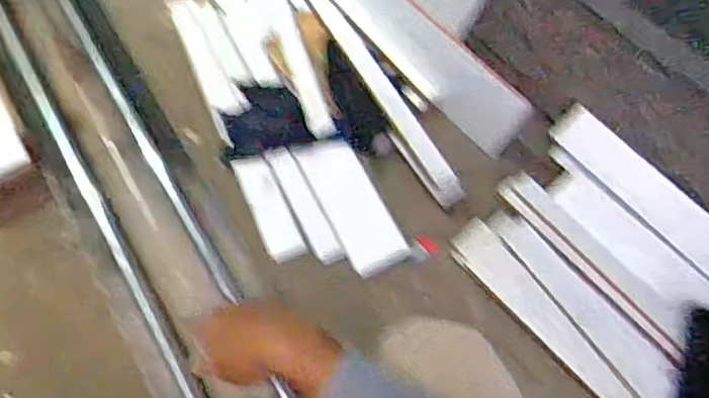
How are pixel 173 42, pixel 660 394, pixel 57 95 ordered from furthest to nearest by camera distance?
1. pixel 173 42
2. pixel 57 95
3. pixel 660 394

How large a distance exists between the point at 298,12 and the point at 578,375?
0.705 meters

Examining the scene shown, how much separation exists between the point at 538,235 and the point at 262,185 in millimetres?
427

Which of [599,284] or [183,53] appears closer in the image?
[599,284]

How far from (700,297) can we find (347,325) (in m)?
0.490

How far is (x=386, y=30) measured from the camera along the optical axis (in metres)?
1.029

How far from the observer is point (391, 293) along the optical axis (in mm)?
876

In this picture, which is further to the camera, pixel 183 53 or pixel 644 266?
pixel 183 53

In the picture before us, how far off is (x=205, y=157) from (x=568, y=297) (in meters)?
0.589

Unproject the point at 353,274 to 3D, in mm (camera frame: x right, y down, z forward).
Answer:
(-3, 109, 876)

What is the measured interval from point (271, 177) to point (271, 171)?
1.0cm

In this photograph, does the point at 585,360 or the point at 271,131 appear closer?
the point at 585,360

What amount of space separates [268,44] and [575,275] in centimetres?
60.0

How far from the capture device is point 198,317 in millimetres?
814

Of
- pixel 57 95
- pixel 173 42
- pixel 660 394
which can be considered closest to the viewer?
pixel 660 394

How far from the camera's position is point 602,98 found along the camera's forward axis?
2.888 ft

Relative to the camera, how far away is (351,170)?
93.6cm

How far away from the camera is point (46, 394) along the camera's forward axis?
31.89 inches

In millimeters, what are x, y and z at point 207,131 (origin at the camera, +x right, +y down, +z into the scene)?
(-240, -110, 947)

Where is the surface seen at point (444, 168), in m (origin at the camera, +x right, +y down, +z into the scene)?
(0.138, -0.049, 0.915)

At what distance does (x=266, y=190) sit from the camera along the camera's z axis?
36.36 inches

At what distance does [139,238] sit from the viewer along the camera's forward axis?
34.98 inches

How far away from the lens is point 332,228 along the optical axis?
2.995 feet
